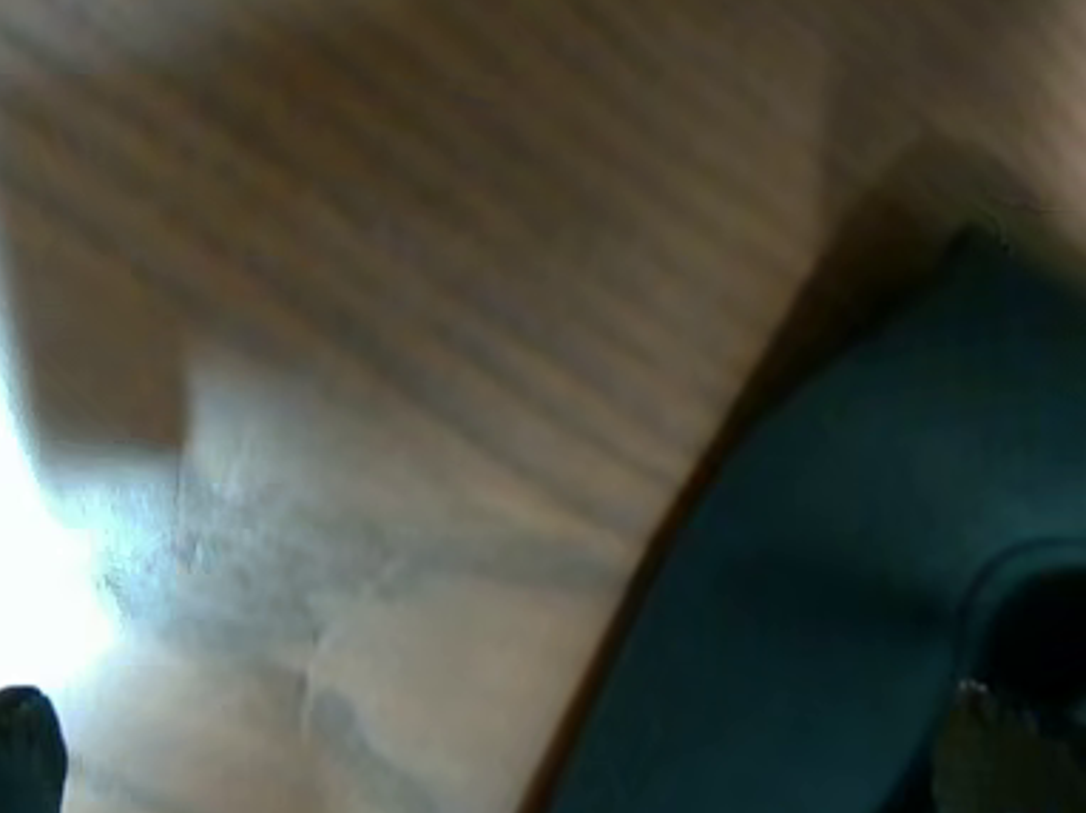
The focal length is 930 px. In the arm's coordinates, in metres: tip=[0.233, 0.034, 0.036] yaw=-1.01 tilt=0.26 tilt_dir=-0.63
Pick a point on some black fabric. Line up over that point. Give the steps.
Black fabric: pixel (1010, 507)
Spot straight below the gripper: (416, 514)
Gap right in the picture ~ 0.110 m
Gap up in the picture ~ -0.011 m
Picture right, in the arm's axes = (cos(yaw), sin(yaw)) = (cos(-1.01), sin(-1.01)) = (0.532, -0.847)
Picture up, in the arm's axes = (-sin(yaw), cos(yaw)) = (0.847, 0.532)
Move = gap right * picture right + gap up * picture up = 0.110 * (0.532, -0.847) + (-0.011) * (0.847, 0.532) = (0.049, -0.099) m
New position = tip + move = (0.233, 0.034) + (0.049, -0.099) = (0.282, -0.065) m
Distance to move = sqrt(0.049**2 + (-0.099)**2) = 0.110 m
Already lined up (within 0.02 m)? 0.110 >= 0.02, so no
